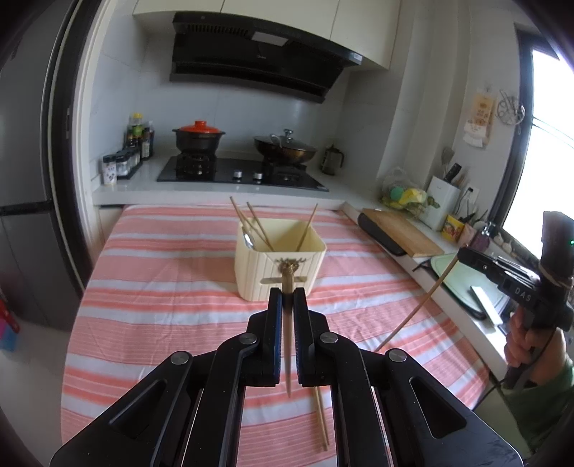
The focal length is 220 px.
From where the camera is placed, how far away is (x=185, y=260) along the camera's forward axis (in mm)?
485

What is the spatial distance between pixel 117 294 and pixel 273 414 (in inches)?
14.39

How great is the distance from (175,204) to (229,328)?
20.47 inches

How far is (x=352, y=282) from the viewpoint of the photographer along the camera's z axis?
1.822 ft

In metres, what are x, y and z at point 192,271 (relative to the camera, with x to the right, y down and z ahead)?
(-0.207, 0.074, 0.465)

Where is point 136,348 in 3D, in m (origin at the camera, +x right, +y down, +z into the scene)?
(-0.245, 0.183, 0.273)

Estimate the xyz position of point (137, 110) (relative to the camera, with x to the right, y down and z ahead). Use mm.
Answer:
(-819, -707, 872)

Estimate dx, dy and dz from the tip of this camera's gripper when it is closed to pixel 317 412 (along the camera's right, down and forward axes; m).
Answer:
(0.049, 0.229, 0.126)

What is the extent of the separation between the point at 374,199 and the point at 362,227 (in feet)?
1.143

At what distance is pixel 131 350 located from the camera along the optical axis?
0.265m

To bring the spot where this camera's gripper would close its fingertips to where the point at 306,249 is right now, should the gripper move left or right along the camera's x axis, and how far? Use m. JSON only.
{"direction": "right", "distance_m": 0.048}

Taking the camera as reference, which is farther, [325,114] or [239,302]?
[325,114]

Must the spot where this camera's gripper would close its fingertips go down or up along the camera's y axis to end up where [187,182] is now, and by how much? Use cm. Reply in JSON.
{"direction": "up", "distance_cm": 24.6}

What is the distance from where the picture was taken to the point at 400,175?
101.6 cm

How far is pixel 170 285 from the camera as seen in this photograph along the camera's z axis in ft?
1.346

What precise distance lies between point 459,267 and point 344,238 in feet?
1.498

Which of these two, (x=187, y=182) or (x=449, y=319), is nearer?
(x=449, y=319)

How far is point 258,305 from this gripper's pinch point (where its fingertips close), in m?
0.324

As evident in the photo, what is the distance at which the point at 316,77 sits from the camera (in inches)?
38.52

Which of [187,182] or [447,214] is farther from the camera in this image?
[447,214]

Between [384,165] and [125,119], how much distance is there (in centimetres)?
134.3

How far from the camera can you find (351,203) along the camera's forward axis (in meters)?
0.935

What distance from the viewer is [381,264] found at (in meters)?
0.663

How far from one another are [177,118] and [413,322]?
1.383 meters

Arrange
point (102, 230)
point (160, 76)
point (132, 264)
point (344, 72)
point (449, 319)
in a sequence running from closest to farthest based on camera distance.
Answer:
point (132, 264), point (449, 319), point (102, 230), point (160, 76), point (344, 72)

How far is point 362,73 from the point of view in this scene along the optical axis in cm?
103.6

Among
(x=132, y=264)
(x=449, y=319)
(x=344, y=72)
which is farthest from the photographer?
(x=344, y=72)
